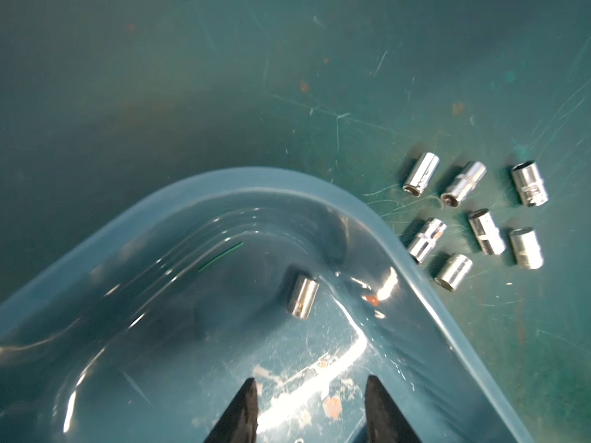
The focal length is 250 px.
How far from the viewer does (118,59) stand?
11.4cm

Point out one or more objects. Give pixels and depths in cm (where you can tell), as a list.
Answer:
- chrome socket (302, 295): 12.5 cm
- storage box (342, 196)

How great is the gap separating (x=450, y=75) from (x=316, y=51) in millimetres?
80

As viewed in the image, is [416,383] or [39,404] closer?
[39,404]

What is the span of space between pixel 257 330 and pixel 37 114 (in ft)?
0.416

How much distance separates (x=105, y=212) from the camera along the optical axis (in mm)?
114

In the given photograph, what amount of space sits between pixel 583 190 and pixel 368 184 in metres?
0.164

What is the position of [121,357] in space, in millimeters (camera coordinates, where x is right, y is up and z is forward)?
(-77, -57, 115)

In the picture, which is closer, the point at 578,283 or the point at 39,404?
the point at 39,404

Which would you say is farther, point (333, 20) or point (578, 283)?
point (578, 283)

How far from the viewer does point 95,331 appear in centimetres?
11.3

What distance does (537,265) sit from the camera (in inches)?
5.78

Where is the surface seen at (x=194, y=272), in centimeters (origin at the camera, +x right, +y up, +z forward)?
(-4.7, -2.3, 11.9)

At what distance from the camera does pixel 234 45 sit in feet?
0.397

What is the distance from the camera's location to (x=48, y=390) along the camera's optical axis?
11.0 centimetres

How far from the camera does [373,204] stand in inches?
5.28

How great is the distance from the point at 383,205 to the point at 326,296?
56mm

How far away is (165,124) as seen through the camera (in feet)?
0.385
